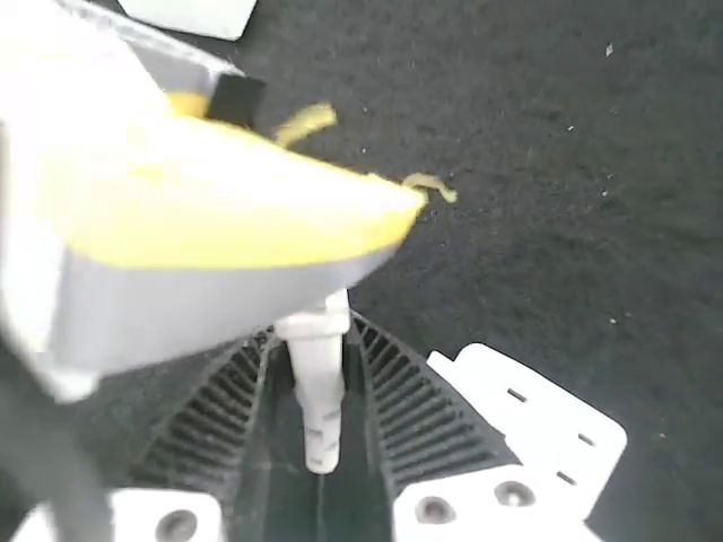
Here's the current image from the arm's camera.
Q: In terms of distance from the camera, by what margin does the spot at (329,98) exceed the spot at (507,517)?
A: 123 mm
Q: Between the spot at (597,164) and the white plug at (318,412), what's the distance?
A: 140 mm
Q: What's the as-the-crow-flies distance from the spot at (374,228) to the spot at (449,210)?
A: 110 mm
